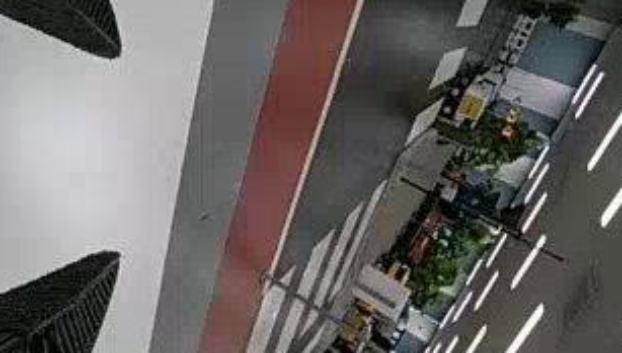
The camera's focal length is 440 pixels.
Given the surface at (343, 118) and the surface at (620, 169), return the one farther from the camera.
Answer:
the surface at (620, 169)
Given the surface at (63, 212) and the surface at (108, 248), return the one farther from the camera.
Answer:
the surface at (108, 248)
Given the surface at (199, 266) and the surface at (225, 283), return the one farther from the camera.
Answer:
the surface at (225, 283)
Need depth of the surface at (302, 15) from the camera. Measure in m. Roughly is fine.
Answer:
2.2 metres
